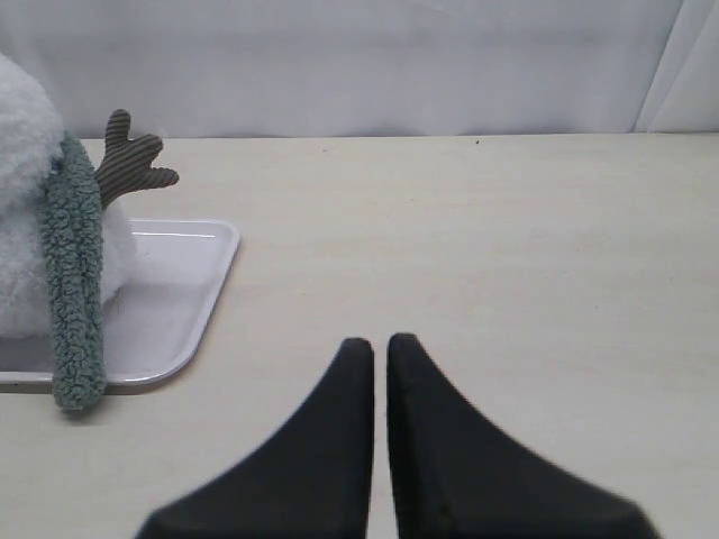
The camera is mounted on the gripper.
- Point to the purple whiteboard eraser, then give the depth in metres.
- not in view
- depth from camera for the snowman at (18,225)
- about 0.335 meters
